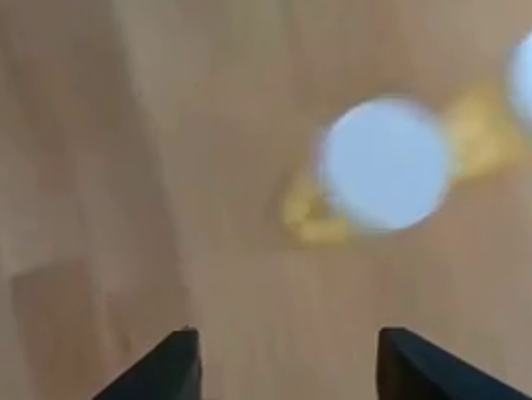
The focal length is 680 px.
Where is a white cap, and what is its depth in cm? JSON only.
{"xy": [386, 164], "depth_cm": 13.3}
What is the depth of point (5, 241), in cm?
32.6
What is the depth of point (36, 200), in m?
0.33
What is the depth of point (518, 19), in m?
0.21
